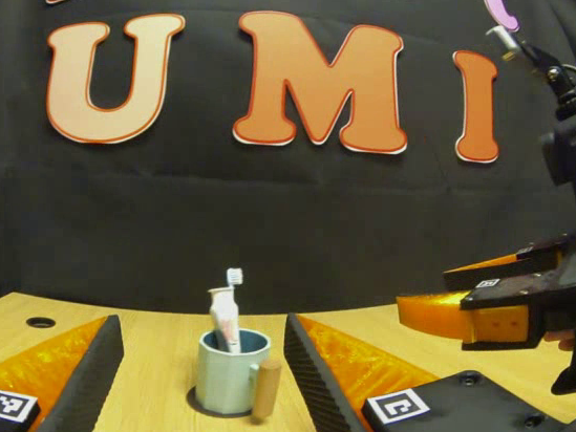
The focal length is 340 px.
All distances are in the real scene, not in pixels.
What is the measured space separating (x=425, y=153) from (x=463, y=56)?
0.363 meters

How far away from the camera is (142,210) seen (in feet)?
2.069

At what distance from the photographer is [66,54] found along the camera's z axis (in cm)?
54.9

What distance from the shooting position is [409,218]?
2.507ft

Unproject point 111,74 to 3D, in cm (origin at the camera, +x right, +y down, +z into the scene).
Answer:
(-36.2, -34.0, 58.0)

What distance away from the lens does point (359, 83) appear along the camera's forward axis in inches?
27.01

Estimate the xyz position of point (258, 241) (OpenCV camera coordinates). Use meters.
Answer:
(-0.059, 0.060, 0.691)

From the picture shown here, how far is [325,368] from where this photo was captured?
110 millimetres

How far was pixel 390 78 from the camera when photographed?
2.303ft

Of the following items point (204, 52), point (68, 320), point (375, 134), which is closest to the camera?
point (68, 320)

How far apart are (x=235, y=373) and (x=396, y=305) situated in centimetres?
54.7

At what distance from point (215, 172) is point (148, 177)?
138 millimetres

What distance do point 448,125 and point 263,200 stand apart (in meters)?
0.516

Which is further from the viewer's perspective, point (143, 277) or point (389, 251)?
point (389, 251)

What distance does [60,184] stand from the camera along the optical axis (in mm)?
584

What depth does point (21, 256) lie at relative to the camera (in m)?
0.574

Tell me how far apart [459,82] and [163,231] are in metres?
0.849

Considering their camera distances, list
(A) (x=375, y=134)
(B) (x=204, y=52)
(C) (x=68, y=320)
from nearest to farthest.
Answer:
(C) (x=68, y=320), (B) (x=204, y=52), (A) (x=375, y=134)

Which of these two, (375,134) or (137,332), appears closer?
(137,332)

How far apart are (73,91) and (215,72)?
0.318 metres

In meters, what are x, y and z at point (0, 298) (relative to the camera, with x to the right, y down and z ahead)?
(-0.602, 0.237, 0.517)

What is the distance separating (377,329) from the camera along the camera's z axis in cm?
62.6

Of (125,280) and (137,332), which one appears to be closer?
(137,332)
